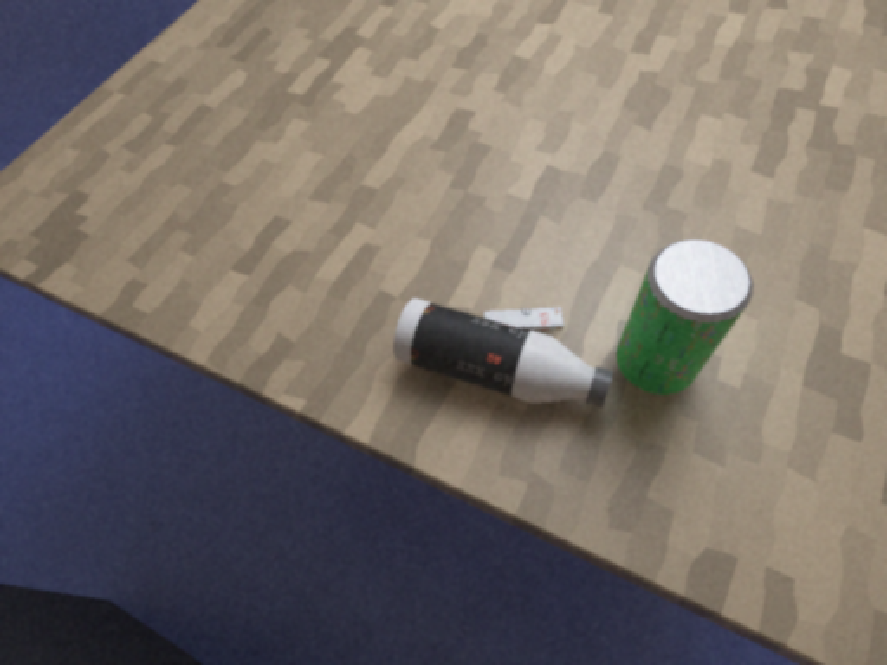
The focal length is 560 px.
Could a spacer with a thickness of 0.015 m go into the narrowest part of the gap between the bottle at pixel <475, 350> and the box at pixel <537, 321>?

no

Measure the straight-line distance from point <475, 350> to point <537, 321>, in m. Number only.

0.086

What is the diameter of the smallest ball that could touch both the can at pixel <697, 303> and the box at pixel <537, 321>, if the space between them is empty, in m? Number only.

0.048

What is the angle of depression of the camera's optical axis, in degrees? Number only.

60

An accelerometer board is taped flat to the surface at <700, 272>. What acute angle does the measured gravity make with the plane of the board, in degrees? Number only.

90

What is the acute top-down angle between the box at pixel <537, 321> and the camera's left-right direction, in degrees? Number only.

1

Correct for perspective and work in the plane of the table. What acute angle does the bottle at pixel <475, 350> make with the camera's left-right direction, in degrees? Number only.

21

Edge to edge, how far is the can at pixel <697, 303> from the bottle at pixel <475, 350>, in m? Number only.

0.017

